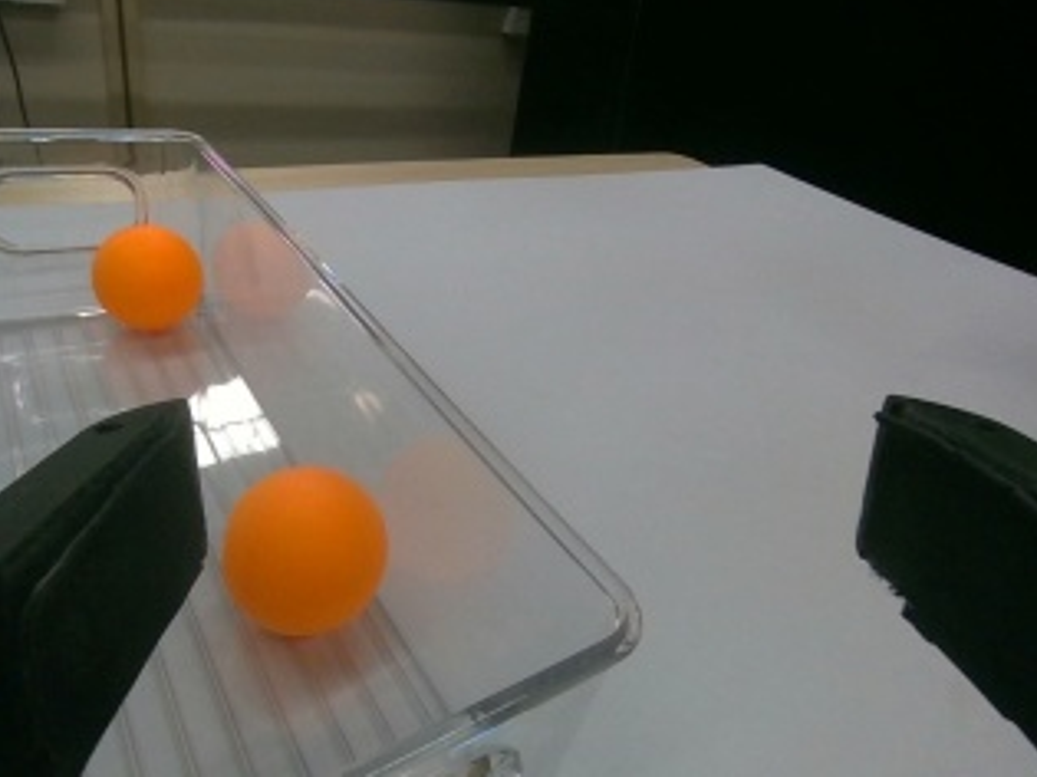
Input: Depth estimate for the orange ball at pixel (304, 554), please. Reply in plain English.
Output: Along the camera's viewing axis, the orange ball at pixel (304, 554) is 15.9 cm out.
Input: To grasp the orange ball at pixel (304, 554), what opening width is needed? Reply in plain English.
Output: For the orange ball at pixel (304, 554), the width is 3.8 cm.
